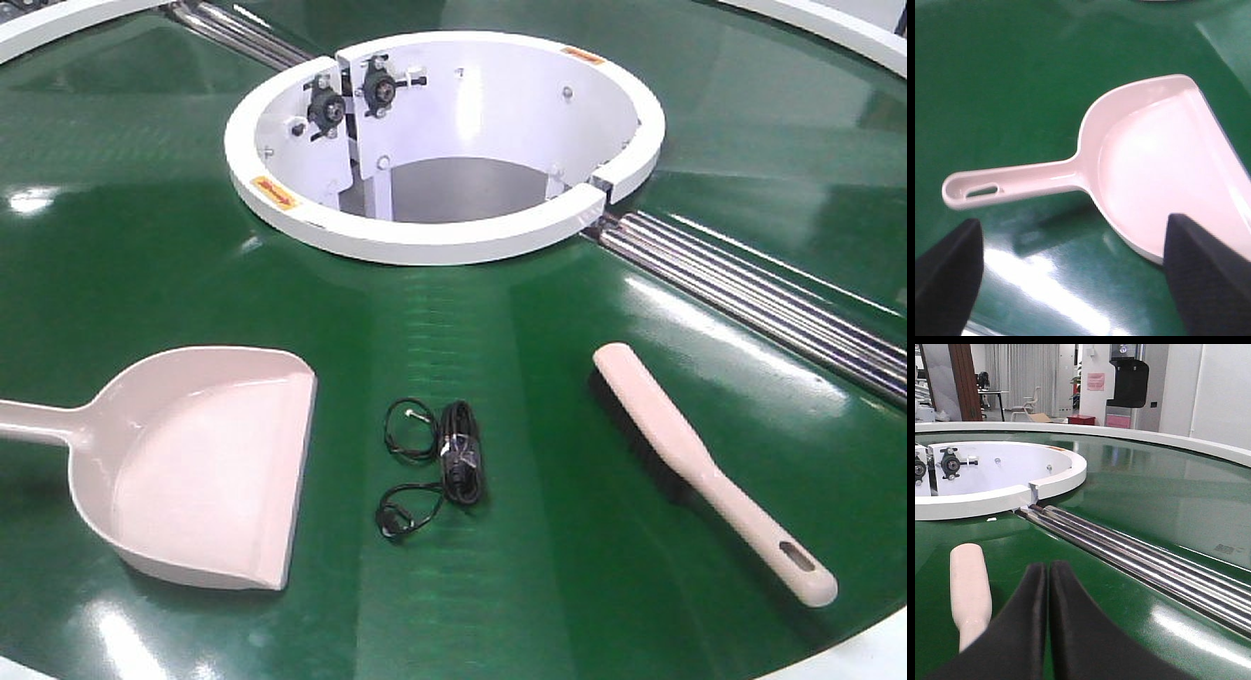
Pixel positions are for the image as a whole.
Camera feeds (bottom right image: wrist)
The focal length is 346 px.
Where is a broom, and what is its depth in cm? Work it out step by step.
Position in the image: (969, 590)
Edge pixels: (950, 598), (991, 595)
Size in pixels = √((991 − 950)² + (598 − 595)²) = 41 px
Real size ≈ 4.0 cm
Depth = focal length × real size / size in pixels = 346 × 4.0 / 41 = 33.8 cm
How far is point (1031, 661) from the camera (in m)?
0.064
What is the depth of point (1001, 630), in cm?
7.6
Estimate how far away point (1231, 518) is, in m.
0.661
